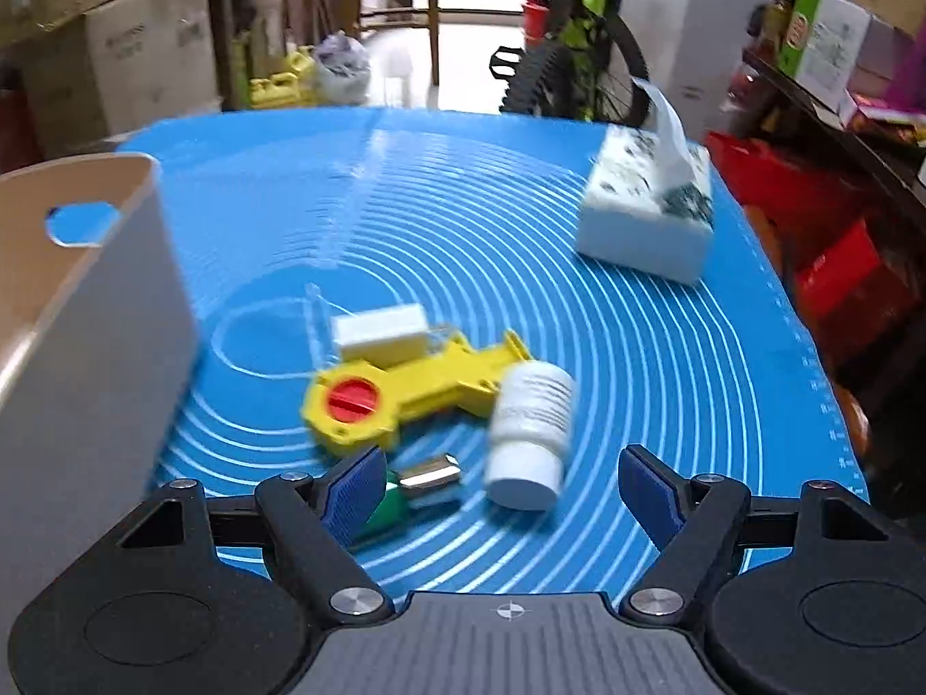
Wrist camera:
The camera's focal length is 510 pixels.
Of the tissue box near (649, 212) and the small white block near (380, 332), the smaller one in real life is the small white block.
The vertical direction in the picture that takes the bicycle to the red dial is down.
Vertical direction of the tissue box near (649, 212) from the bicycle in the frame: down
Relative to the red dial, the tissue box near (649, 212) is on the right in the image.
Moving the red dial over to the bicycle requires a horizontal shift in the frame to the right.
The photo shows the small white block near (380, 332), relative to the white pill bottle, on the left.
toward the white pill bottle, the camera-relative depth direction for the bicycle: closer
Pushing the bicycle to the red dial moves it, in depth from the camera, closer
